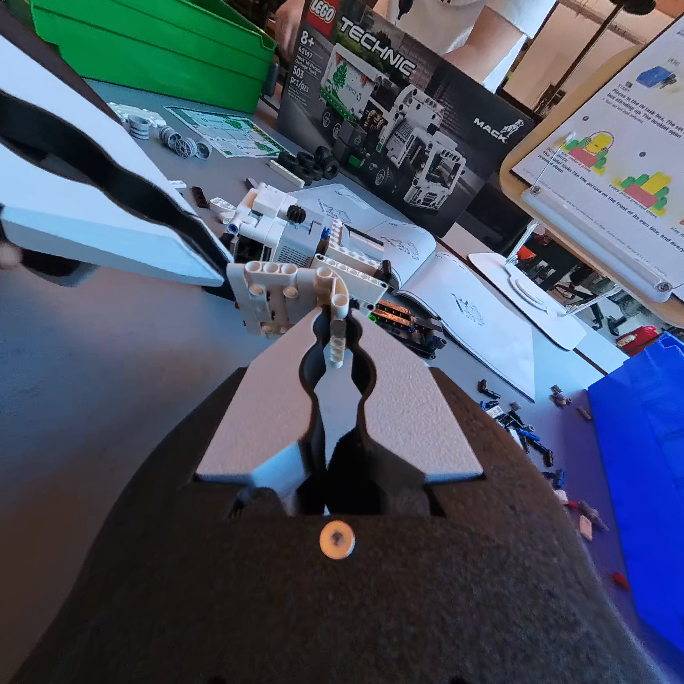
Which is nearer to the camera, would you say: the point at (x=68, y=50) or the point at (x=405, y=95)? the point at (x=68, y=50)
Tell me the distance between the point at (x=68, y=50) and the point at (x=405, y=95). approximately 40.6 cm
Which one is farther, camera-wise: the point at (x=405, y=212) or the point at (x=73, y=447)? the point at (x=405, y=212)
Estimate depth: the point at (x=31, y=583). approximately 10.0 cm
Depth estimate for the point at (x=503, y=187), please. approximately 42.8 cm
